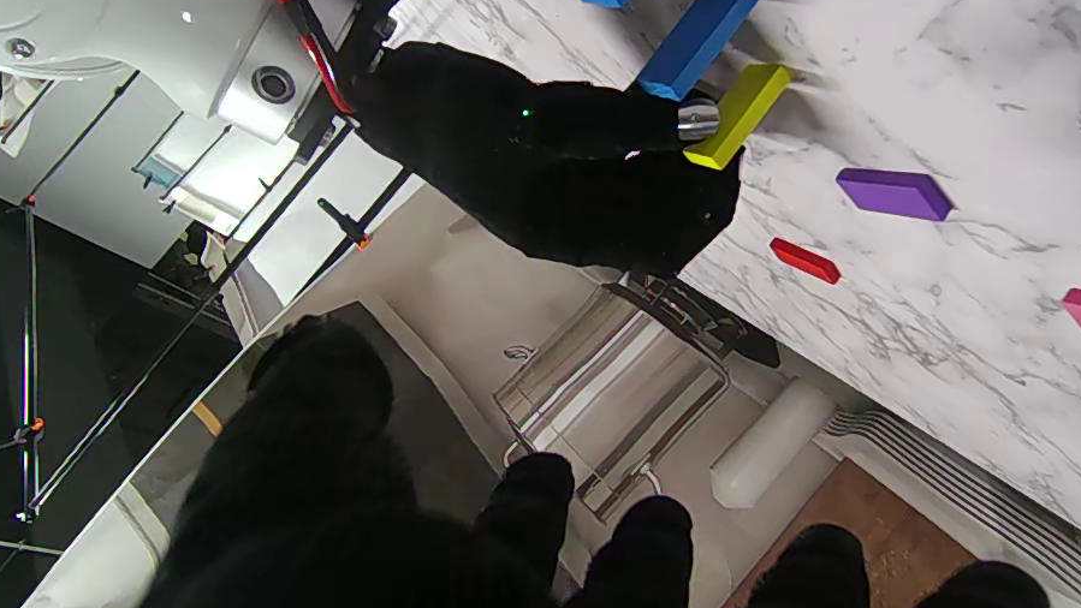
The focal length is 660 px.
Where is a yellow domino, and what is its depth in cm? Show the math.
Location: (738, 114)
Edge pixels: (699, 165), (776, 63)
Span in pixels = sqrt((776 - 699)^2 + (165 - 63)^2) = 128 px
Real span ≈ 4.6 cm
Distance from the camera = focal length * real span / span in pixels = 660 * 4.6 / 128 = 23.7 cm
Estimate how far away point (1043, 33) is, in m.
0.150
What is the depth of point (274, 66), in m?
0.214
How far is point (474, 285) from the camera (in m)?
1.091
